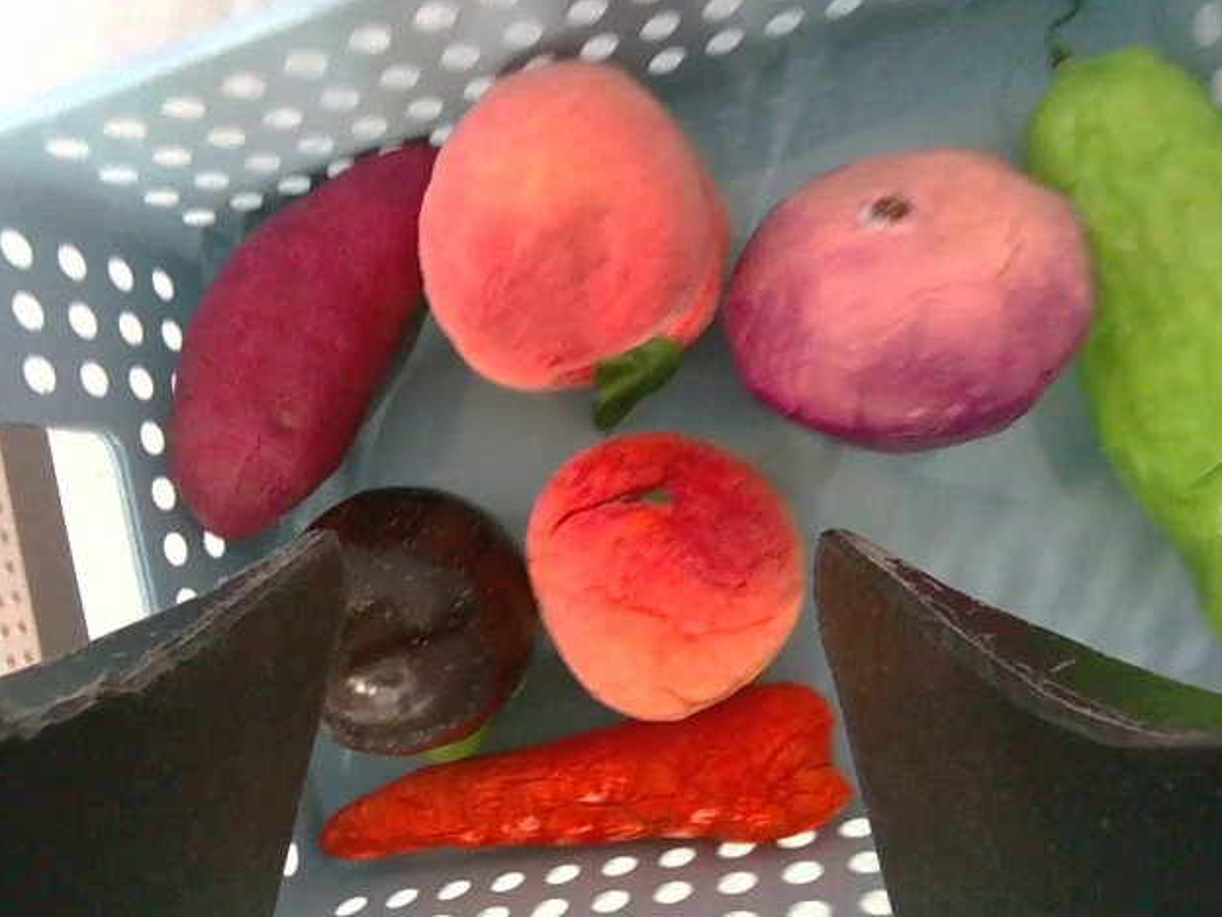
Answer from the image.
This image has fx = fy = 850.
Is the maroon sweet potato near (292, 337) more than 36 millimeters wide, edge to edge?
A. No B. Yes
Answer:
B
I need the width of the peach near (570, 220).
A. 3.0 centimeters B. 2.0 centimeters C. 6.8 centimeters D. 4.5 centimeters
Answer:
C
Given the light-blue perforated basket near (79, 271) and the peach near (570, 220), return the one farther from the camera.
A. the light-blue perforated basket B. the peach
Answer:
A
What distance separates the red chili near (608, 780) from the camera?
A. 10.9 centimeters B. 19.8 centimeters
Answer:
B
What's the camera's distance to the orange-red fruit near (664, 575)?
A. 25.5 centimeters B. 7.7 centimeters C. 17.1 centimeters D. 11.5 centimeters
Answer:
C
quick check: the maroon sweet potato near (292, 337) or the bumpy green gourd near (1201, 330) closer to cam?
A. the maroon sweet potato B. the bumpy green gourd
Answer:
B
